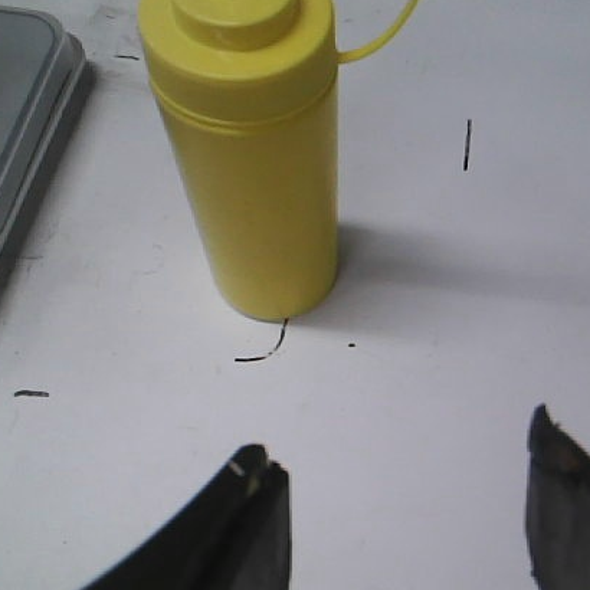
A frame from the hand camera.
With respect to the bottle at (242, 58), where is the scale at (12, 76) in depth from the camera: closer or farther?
farther
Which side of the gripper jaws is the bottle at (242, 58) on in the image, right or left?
left
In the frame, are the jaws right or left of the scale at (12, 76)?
right
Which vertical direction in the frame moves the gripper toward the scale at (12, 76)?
up
